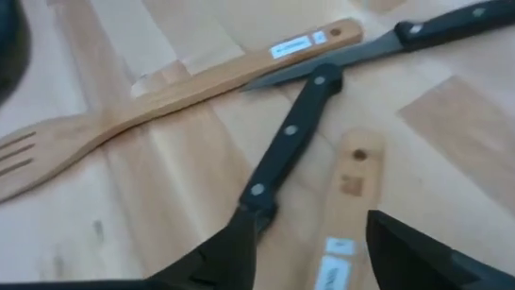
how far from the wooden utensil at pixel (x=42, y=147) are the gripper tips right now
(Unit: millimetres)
~222 mm.
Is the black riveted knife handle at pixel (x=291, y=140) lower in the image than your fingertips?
No.
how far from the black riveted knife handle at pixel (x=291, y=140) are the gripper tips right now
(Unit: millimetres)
~76 mm.
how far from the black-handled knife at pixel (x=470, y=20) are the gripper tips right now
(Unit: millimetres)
~177 mm.
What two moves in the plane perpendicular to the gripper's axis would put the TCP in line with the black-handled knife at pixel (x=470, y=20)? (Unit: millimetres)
Right: 105 mm, then up: 81 mm.
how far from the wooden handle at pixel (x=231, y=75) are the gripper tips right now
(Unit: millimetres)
~146 mm.
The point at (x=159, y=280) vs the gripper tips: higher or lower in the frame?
Lower.
